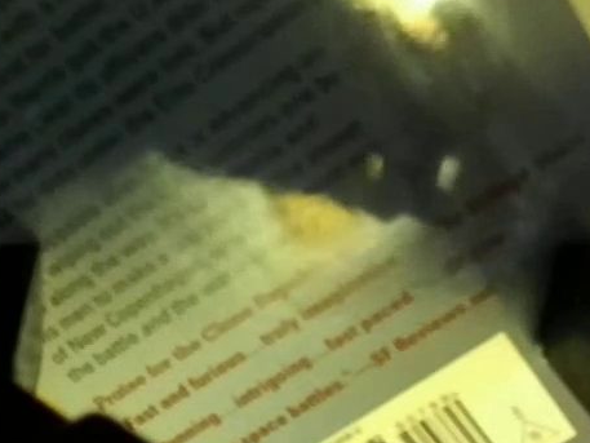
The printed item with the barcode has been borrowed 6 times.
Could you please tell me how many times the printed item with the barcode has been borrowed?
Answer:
It has been borrowed 6 times.
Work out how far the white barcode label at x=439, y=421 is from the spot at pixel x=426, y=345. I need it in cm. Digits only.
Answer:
1.6
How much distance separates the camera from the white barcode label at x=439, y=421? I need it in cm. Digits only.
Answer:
17.9
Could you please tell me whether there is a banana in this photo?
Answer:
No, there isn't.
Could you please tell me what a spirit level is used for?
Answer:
A spirit level is used to check whether a surface is perfectly horizontal or vertical.
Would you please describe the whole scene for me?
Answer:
A blurry close-up shows a printed cover, apparently the back of a book, tilted in the view with lines of dark and reddish text. A pale barcode panel sits near the bottom right, and bright reflections and a dark shadowy area cover the upper part. Black shapes intrude at the left and right edges.
